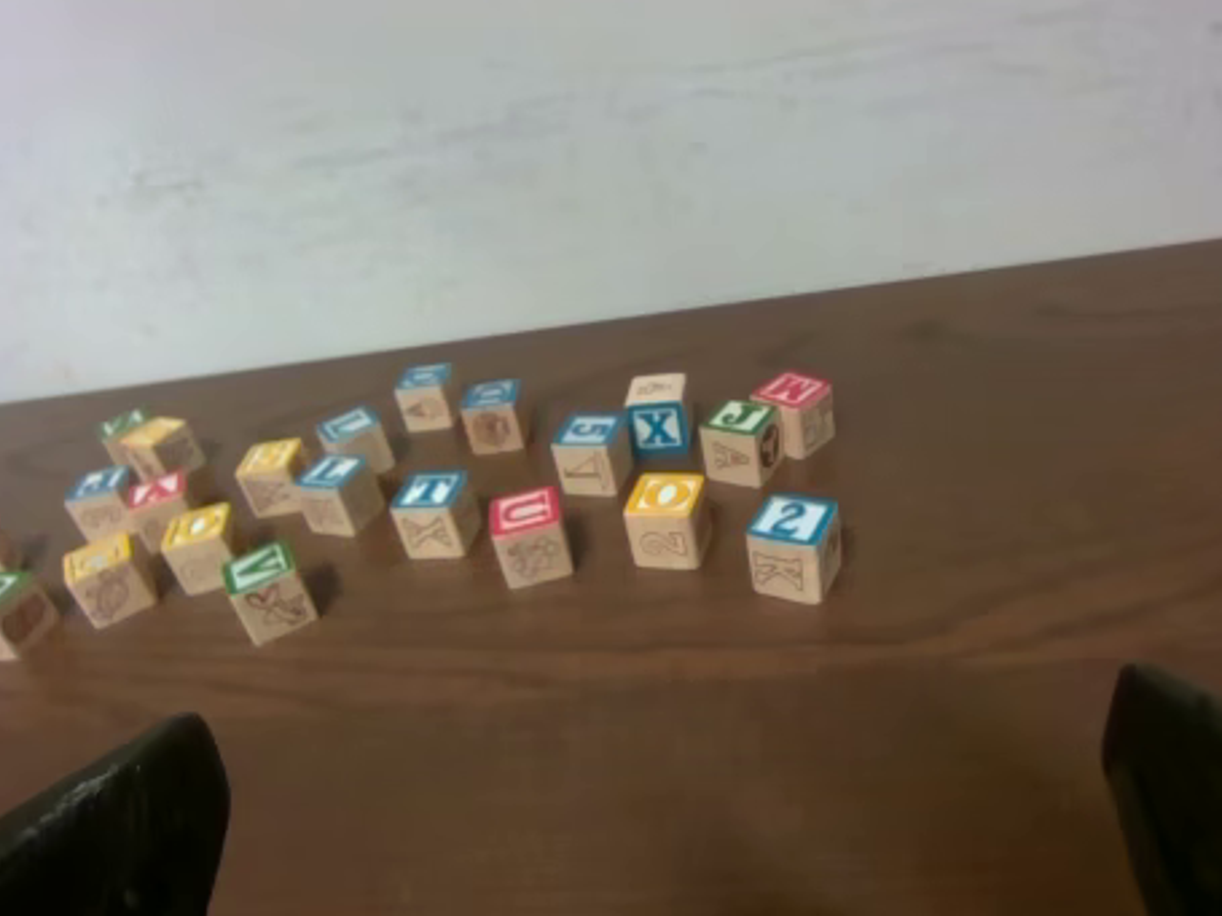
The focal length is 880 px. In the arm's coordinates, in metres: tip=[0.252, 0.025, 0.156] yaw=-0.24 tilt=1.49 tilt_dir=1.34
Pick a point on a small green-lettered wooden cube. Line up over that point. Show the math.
Small green-lettered wooden cube: at (264, 586)
Where the gripper would land: below the picture
Gap right in the picture ≈ -0.187 m
Gap up in the picture ≈ 0.232 m
Picture right, in the arm's axes = (cos(yaw), sin(yaw)) = (cos(-0.24), sin(-0.24)) = (0.971, -0.238)
Picture up, in the arm's axes = (-sin(yaw), cos(yaw)) = (0.238, 0.971)
Move = gap right × picture right + gap up × picture up = -0.187 × (0.971, -0.238) + 0.232 × (0.238, 0.971) = (-0.126, 0.270) m
New position = tip + move = (0.252, 0.025) + (-0.126, 0.270) = (0.126, 0.295) m
Length of the move = √((-0.126)² + 0.270²) = 0.298 m
Lined up to begin with (within 0.02 m)? 0.298 ≥ 0.02, so no
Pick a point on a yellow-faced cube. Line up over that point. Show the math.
Yellow-faced cube: at (111, 586)
Where the gripper would land: below the picture
Gap right in the picture ≈ -0.278 m
Gap up in the picture ≈ 0.260 m
Picture right, in the arm's axes = (cos(yaw), sin(yaw)) = (cos(-0.24), sin(-0.24)) = (0.971, -0.238)
Picture up, in the arm's axes = (-sin(yaw), cos(yaw)) = (0.238, 0.971)
Move = gap right × picture right + gap up × picture up = -0.278 × (0.971, -0.238) + 0.260 × (0.238, 0.971) = (-0.208, 0.319) m
New position = tip + move = (0.252, 0.025) + (-0.208, 0.319) = (0.044, 0.344) m
Length of the move = √((-0.208)² + 0.319²) = 0.381 m
Lined up to begin with (within 0.02 m)? 0.381 ≥ 0.02, so no
